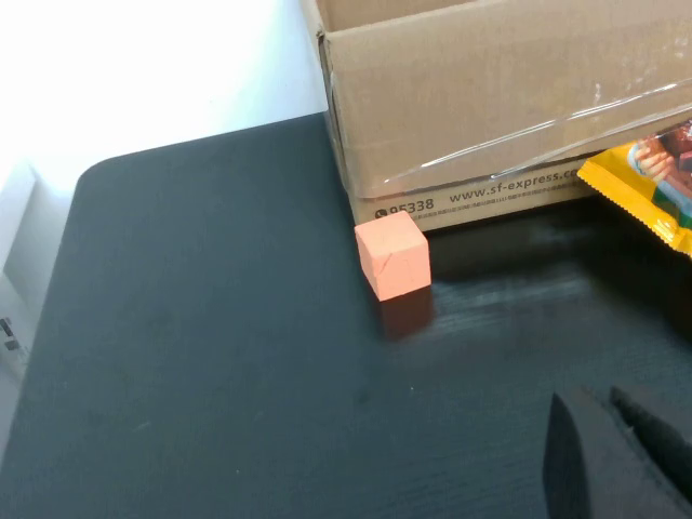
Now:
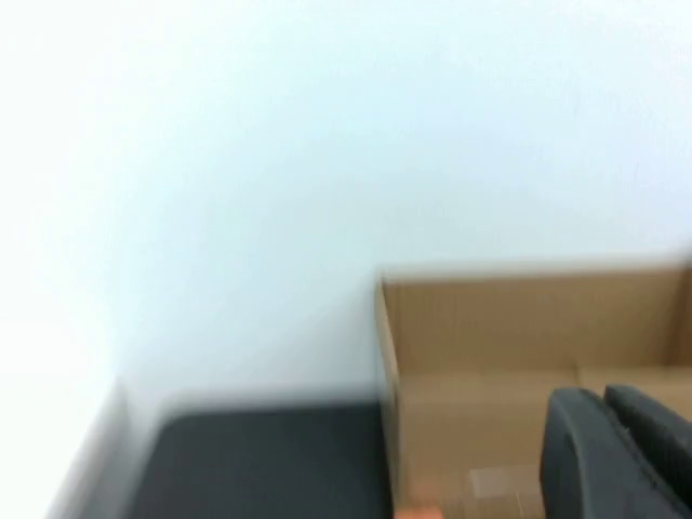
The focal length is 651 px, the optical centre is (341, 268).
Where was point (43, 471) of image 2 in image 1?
out of view
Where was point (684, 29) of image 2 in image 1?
out of view
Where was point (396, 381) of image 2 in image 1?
[319, 24]
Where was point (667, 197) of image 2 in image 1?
out of view
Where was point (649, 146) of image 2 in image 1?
out of view
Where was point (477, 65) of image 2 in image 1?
out of view
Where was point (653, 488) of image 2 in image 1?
on the gripper
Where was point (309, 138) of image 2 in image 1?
out of view
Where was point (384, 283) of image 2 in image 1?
out of view
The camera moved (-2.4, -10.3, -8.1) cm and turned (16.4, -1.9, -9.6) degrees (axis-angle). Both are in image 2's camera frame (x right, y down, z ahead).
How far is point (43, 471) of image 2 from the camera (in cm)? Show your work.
Same point in image 1: out of view, so can't triangulate
Estimated depth ≈ 56.2 cm
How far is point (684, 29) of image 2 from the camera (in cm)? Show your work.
Same point in image 1: out of view, so can't triangulate
Estimated depth ≈ 53.4 cm
